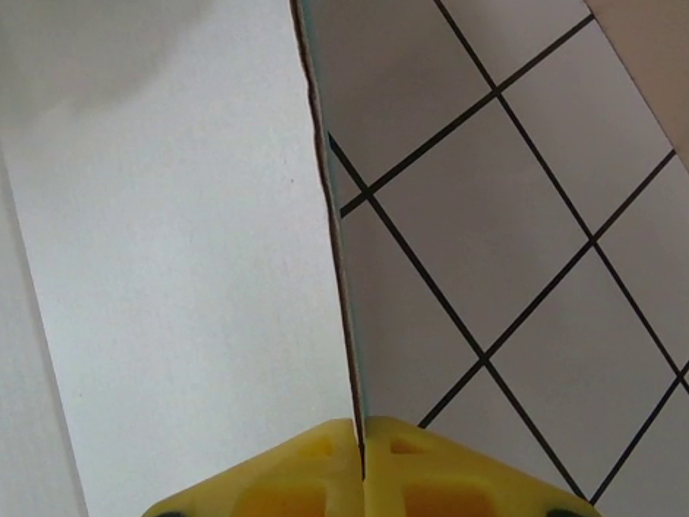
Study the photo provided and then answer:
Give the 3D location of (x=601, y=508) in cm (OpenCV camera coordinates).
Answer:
(13.5, 13.1, 30.4)

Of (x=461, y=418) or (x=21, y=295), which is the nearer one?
(x=21, y=295)

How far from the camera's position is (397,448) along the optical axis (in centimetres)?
8.0

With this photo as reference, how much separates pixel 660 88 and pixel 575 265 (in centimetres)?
12.7

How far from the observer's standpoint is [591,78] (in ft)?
1.106

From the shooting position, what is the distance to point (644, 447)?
0.321 m

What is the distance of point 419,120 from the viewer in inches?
11.23

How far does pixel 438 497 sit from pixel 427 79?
25.1 cm

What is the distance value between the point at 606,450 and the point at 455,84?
21.1cm

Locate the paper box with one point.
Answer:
[145,246]

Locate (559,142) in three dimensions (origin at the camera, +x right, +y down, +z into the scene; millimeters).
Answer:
(121, -65, 321)

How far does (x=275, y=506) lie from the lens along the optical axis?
7.3 centimetres

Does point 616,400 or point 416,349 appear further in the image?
point 616,400

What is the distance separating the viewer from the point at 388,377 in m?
0.264

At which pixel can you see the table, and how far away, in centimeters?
[540,246], 30.7 centimeters

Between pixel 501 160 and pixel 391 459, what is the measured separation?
0.826ft

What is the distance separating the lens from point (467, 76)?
0.986ft

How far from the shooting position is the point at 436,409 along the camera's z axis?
272mm
